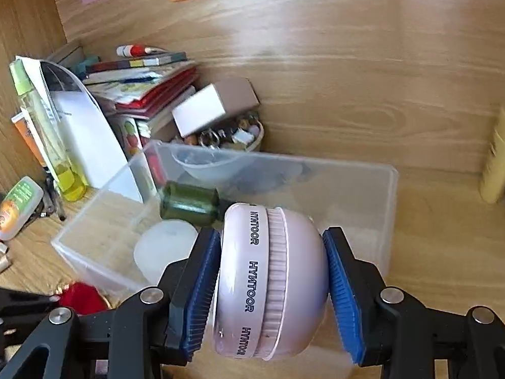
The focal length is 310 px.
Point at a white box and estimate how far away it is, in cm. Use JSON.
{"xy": [198, 107], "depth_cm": 32.5}
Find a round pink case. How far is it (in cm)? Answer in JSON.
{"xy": [269, 278], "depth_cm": 8.8}
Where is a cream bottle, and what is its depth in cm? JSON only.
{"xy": [502, 151], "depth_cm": 23.5}
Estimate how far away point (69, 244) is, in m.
0.230
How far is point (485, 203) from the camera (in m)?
0.275
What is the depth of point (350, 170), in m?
0.254
